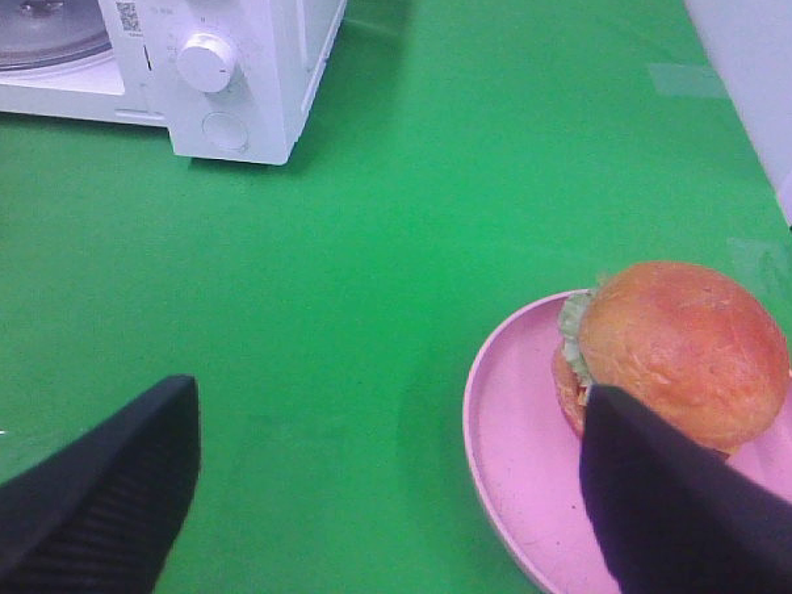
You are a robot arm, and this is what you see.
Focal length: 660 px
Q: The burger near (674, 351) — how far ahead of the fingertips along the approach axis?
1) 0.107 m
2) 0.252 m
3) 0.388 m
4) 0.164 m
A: 4)
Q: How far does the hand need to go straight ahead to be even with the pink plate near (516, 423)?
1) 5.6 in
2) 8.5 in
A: 2)
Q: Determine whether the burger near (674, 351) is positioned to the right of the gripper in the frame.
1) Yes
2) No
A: 1)
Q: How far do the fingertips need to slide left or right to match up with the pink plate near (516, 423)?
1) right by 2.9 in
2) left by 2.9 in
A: 1)
